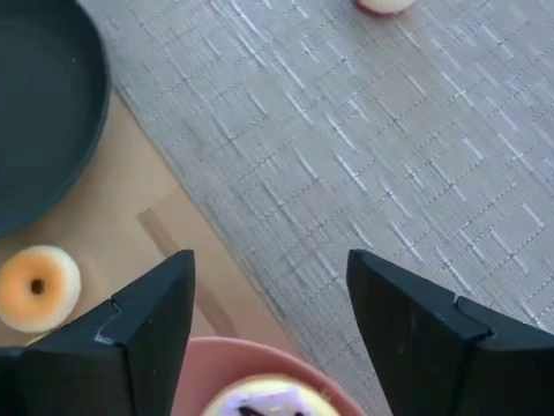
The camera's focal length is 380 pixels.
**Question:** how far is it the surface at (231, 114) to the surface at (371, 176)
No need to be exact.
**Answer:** Approximately 10 centimetres

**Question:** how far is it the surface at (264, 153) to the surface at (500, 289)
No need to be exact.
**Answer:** Approximately 17 centimetres

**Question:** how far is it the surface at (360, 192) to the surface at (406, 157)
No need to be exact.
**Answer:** Approximately 4 centimetres

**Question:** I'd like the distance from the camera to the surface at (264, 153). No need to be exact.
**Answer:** Approximately 24 centimetres

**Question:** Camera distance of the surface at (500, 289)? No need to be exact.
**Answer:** Approximately 24 centimetres

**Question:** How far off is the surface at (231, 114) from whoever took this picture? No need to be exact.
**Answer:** Approximately 25 centimetres

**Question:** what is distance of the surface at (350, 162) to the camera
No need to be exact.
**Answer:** Approximately 25 centimetres

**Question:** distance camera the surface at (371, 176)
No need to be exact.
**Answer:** Approximately 25 centimetres

